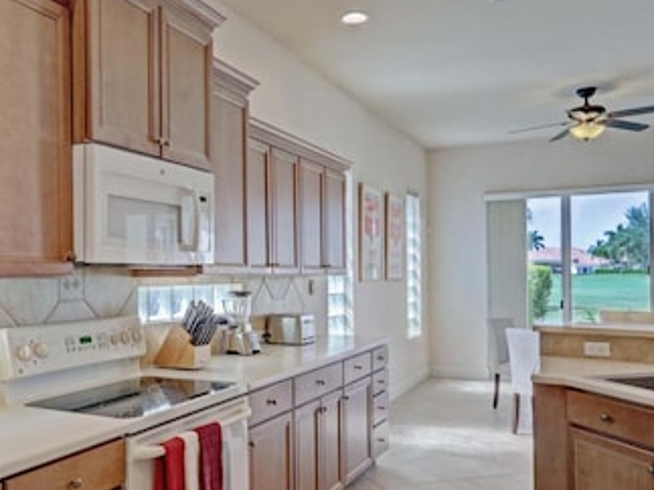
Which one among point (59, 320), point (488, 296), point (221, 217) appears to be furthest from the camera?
point (488, 296)

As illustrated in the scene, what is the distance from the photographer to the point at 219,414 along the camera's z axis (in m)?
2.43

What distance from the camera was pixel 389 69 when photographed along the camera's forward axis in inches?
210

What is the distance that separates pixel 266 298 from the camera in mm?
4435

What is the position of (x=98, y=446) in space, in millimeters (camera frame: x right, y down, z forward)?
(-694, 610, 1841)

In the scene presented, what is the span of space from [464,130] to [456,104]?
1197 mm

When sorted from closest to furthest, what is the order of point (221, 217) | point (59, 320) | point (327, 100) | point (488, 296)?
point (59, 320), point (221, 217), point (327, 100), point (488, 296)

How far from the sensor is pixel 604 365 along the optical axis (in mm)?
3244

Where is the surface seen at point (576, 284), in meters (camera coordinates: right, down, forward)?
(2.87, 0.48, 7.84)

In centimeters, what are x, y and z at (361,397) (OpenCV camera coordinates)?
(20, 97, 404)

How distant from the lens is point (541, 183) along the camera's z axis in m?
8.03

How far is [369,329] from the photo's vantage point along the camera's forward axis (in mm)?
6161

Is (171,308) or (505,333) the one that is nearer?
(171,308)

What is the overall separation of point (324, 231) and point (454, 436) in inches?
84.1

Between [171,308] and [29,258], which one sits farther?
[171,308]

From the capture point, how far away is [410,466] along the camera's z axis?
4522 millimetres

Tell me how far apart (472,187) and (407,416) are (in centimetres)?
340

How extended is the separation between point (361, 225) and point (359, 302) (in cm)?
71

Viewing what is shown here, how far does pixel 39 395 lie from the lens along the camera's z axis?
7.55 feet

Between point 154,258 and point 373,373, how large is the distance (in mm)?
2201

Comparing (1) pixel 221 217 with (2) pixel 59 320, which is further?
(1) pixel 221 217

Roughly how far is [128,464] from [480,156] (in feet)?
23.3

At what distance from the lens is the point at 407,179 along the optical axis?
7786 mm
